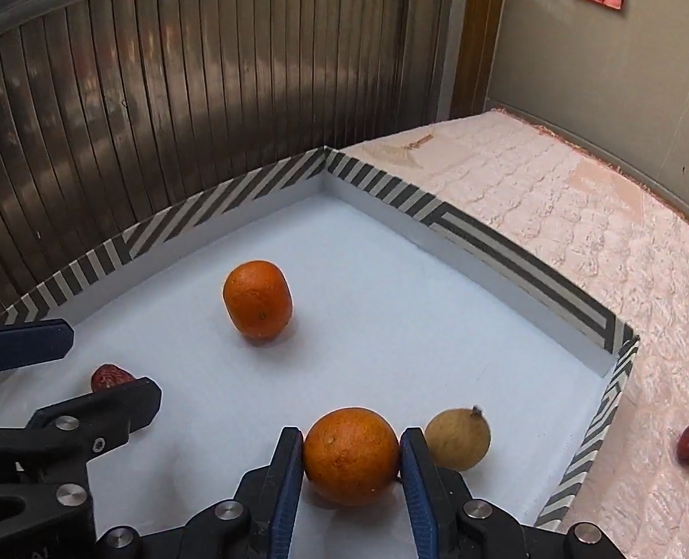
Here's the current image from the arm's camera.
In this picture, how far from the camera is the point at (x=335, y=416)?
~0.108m
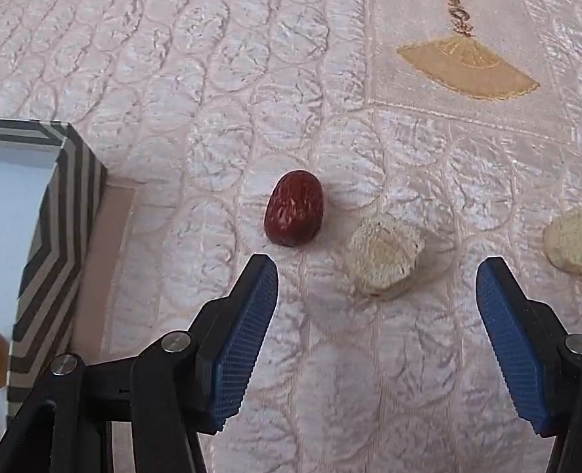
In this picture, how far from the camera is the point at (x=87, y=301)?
~0.145m
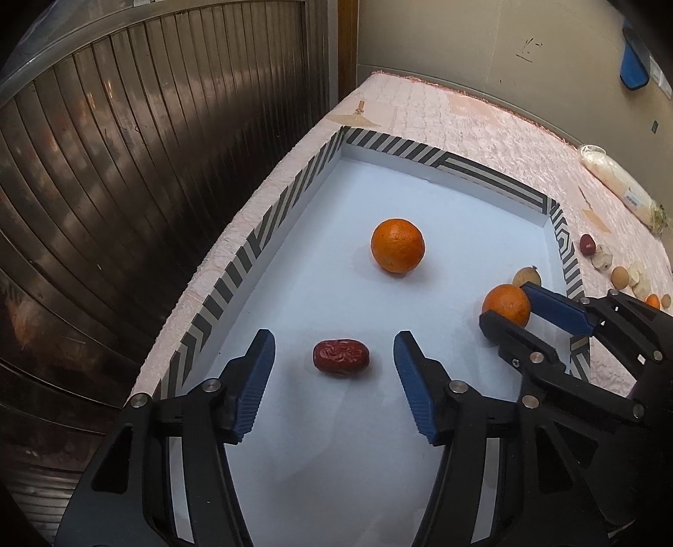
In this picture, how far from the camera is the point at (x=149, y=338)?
~0.280m
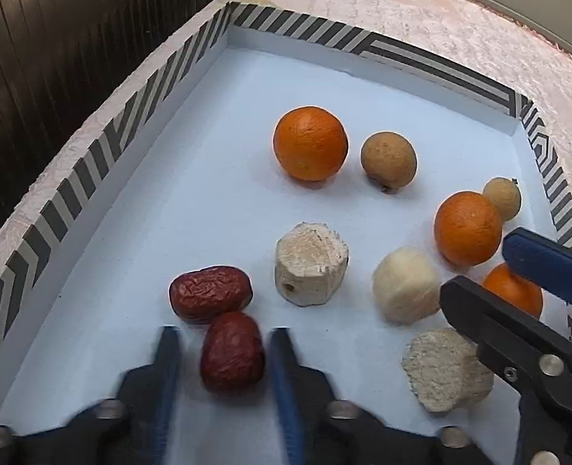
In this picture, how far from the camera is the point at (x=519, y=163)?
~0.222m
